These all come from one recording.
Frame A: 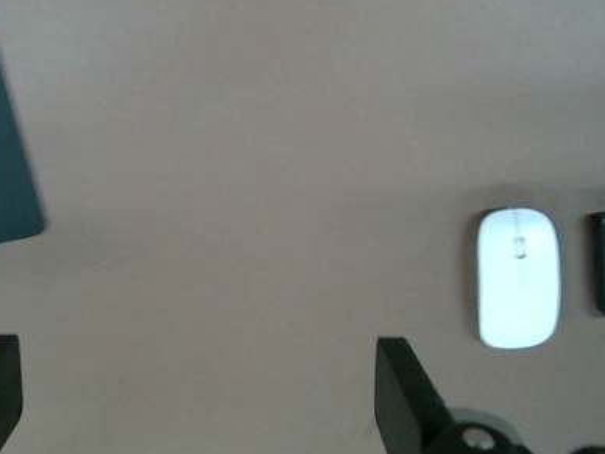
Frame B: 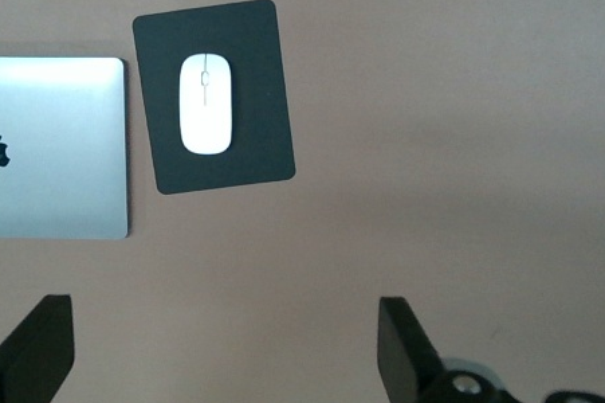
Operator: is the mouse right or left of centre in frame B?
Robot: left
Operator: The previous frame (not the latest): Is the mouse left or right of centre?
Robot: right
